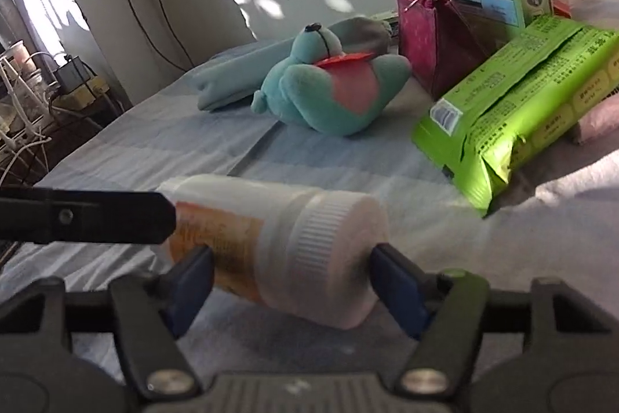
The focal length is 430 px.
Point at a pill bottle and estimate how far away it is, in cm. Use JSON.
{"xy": [291, 250], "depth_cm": 12.5}
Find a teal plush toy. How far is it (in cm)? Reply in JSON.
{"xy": [327, 90], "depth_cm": 26.5}
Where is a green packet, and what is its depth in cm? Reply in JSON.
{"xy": [562, 66], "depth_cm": 18.1}
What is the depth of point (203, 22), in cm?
77.4
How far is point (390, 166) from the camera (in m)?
0.25
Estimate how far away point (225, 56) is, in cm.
70.4
